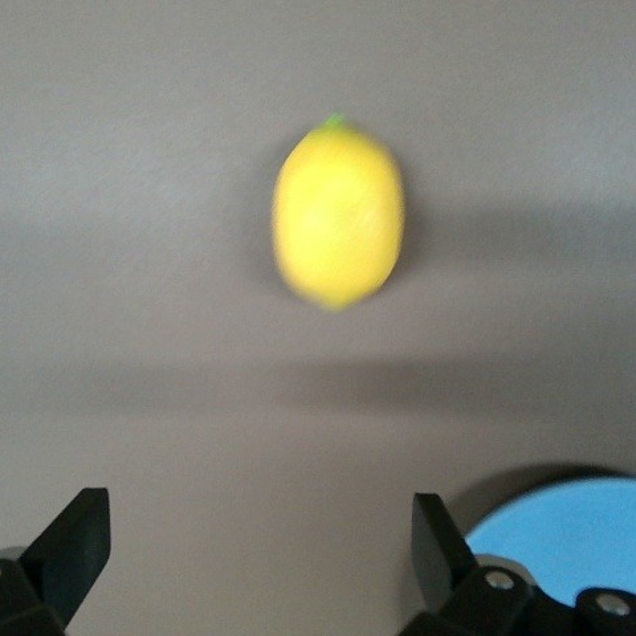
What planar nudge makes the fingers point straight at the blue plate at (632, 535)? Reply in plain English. To center the blue plate on the tool axis, the gripper moves 21.1 centimetres to the right and 7.6 centimetres down.
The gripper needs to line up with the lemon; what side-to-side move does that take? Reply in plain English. The arm's lateral step to align the jaws with the lemon is 3.0 centimetres to the right.
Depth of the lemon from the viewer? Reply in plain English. The lemon is at a depth of 22.5 centimetres.
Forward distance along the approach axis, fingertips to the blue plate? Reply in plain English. The approach depth from the fingertips to the blue plate is about 13.3 centimetres.
